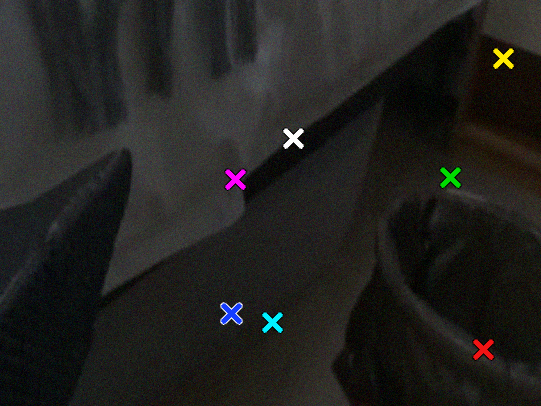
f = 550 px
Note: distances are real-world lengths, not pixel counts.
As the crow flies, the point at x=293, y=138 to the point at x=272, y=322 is 23 centimeters.
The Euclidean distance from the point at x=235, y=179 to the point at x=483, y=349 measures 24 centimeters.
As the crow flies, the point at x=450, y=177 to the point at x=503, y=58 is 34 centimeters.
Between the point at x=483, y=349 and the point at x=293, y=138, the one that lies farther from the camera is the point at x=293, y=138.
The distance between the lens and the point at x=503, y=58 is 150 centimeters.
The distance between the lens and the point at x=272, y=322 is 83 centimeters.
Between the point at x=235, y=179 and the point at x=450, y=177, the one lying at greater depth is the point at x=450, y=177.
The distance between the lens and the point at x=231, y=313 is 76 centimeters.
